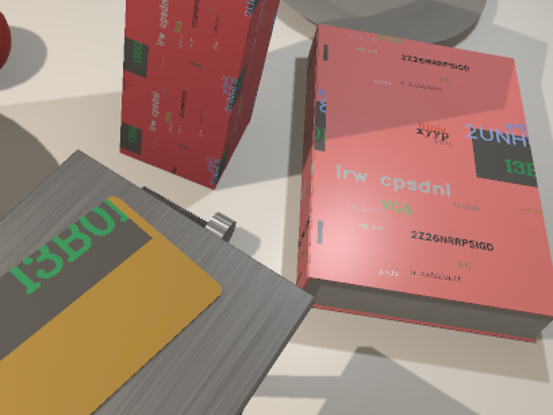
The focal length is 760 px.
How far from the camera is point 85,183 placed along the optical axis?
269 mm

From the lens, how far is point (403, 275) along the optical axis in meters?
0.449

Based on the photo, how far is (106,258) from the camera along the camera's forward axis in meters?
0.251

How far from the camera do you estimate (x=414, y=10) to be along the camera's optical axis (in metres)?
0.647

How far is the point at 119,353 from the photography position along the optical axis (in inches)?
9.17

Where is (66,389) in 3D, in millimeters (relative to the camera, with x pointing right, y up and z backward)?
(-62, -54, -223)

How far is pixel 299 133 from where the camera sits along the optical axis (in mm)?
546

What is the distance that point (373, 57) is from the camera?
55.7 centimetres

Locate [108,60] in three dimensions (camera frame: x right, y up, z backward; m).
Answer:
(-0.124, 0.109, -0.553)

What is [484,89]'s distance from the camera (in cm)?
55.8

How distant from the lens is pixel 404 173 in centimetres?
49.6

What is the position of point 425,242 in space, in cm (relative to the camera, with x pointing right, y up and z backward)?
(9.0, -2.1, -46.6)
